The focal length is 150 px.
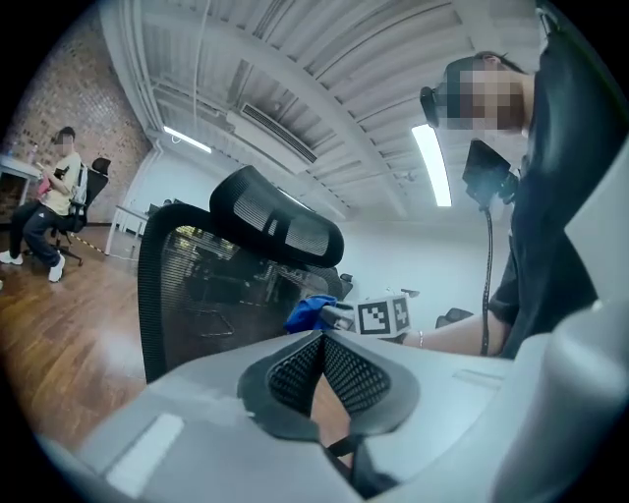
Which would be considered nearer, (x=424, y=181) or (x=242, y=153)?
(x=424, y=181)

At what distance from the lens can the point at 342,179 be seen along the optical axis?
295.2 centimetres

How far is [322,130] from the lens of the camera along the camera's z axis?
6.172 feet

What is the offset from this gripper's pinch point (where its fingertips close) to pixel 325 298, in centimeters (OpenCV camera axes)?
(0.5, 4.5, 23.7)

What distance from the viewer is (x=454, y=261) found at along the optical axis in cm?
197.9

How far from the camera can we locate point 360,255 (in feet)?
11.201

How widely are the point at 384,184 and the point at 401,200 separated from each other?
0.597 meters

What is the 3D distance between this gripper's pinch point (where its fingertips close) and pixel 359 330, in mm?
148

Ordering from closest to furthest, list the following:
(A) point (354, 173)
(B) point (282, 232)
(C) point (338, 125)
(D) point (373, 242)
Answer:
(B) point (282, 232) → (C) point (338, 125) → (A) point (354, 173) → (D) point (373, 242)

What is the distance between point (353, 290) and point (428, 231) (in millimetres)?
1976

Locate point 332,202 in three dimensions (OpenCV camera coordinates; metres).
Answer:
(0.314, -1.400, 3.697)

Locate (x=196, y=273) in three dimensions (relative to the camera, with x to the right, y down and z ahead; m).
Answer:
(-0.237, 0.032, 0.235)

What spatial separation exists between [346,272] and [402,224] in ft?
5.480

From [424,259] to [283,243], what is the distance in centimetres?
280.6

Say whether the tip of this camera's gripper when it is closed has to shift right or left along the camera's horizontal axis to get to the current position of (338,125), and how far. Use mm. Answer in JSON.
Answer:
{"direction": "right", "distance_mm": 214}

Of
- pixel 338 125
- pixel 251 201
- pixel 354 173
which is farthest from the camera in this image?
pixel 354 173

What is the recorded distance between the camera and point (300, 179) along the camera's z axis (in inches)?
122.36

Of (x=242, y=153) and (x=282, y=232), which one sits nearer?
(x=282, y=232)

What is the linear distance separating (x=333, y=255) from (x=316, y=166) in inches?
119.87

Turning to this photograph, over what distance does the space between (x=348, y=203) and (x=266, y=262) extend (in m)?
3.930

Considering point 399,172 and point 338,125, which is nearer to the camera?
point 338,125

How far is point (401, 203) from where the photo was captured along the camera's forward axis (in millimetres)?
2511

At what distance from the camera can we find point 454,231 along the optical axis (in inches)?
80.64

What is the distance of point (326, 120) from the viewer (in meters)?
1.443

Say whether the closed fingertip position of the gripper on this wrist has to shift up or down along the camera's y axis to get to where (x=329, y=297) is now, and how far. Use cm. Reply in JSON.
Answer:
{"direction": "down", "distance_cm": 4.3}

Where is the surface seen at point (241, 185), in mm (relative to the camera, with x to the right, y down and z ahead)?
(-158, -144, 260)

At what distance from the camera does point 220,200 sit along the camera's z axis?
237mm
